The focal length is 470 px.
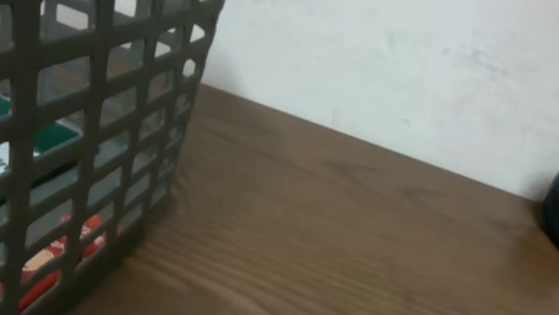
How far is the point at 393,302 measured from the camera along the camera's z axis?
0.356 metres

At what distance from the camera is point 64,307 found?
0.290 metres

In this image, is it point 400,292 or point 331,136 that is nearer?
point 400,292

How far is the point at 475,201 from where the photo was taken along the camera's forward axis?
1.768 ft

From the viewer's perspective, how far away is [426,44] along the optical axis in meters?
0.546

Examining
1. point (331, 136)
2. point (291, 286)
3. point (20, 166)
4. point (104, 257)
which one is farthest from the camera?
point (331, 136)

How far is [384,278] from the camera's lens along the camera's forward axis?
14.97 inches

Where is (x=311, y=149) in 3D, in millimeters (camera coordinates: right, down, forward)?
(39, -9, 553)

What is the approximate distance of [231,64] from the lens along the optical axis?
2.047 ft

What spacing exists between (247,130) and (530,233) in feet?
1.141

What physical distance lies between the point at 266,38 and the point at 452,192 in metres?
0.296

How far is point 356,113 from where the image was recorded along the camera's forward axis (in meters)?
0.603

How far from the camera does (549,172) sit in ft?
1.841

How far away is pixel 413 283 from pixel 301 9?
35.2 centimetres

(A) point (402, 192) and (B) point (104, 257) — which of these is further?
(A) point (402, 192)

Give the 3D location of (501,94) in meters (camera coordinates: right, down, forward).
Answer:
(0.268, -0.076, 0.543)

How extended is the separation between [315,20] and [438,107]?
0.183 meters
